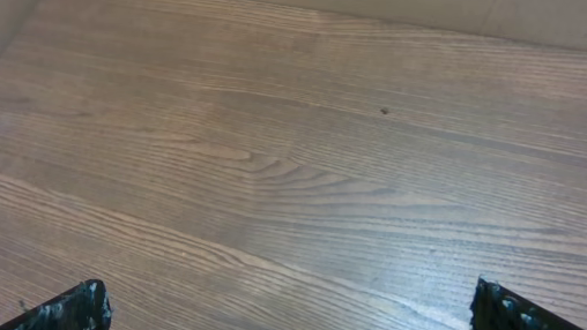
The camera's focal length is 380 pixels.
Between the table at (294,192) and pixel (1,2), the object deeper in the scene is pixel (1,2).
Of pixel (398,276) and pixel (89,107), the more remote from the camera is pixel (89,107).
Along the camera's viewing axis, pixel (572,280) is 386 millimeters out.
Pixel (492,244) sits 410 millimeters from the camera.
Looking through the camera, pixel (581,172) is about 430 millimeters away.
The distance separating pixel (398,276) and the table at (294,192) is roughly 153 millimeters.
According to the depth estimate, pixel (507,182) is 435 millimeters from the camera.
